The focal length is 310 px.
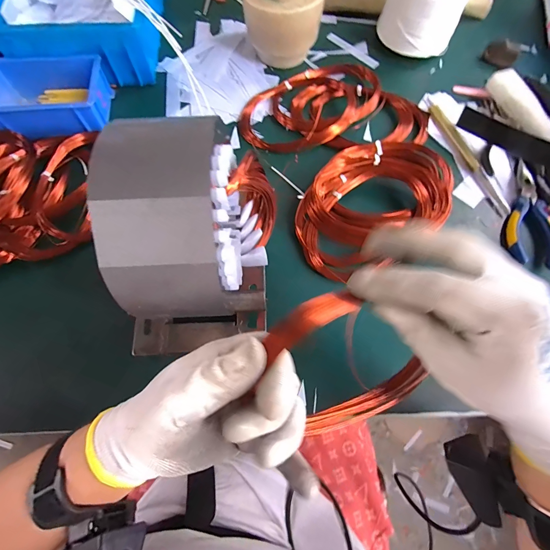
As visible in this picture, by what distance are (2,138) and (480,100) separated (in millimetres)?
666

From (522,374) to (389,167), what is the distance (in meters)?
0.296

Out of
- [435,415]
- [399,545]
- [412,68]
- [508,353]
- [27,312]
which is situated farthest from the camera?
[399,545]

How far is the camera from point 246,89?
0.461m

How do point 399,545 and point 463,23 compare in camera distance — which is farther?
point 399,545

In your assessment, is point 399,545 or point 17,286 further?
point 399,545

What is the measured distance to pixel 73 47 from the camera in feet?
1.313

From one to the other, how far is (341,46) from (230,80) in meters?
0.191

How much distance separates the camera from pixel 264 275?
1.075 feet

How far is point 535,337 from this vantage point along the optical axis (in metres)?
0.142

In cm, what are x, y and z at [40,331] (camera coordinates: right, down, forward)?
(-25.9, 6.3, 33.9)

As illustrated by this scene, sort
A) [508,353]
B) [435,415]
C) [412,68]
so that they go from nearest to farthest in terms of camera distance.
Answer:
[508,353] < [435,415] < [412,68]

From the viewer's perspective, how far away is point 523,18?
51.5 centimetres

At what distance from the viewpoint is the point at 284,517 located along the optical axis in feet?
1.051

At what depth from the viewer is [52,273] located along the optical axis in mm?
352

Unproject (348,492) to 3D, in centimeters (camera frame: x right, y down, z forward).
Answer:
(10.0, 29.5, 41.8)

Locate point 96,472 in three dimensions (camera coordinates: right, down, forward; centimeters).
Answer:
(-12.0, 13.3, 20.7)

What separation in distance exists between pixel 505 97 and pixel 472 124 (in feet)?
0.226

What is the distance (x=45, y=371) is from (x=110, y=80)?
15.77 inches

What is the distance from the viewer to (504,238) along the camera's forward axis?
0.373 meters

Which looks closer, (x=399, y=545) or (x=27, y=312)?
(x=27, y=312)

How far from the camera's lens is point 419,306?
6.19 inches

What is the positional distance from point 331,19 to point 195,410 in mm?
632
